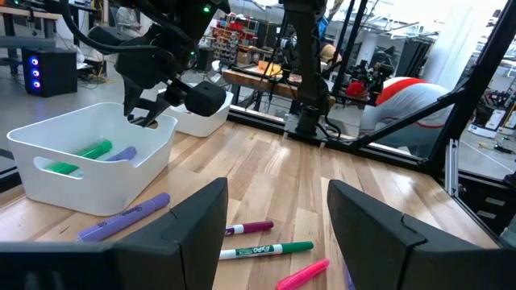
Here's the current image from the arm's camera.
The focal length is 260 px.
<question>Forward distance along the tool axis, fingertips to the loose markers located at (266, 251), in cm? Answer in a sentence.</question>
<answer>To be level with the loose markers located at (266, 251), the gripper must still advance 15.7 centimeters.</answer>
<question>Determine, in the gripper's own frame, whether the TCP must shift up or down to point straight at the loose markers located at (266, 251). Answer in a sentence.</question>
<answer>For pointing at the loose markers located at (266, 251), the required vertical shift in the gripper's own frame is down.</answer>
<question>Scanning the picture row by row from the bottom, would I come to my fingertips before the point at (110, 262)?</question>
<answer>No.</answer>
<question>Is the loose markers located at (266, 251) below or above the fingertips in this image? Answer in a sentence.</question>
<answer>The loose markers located at (266, 251) appears below the fingertips in the image.</answer>
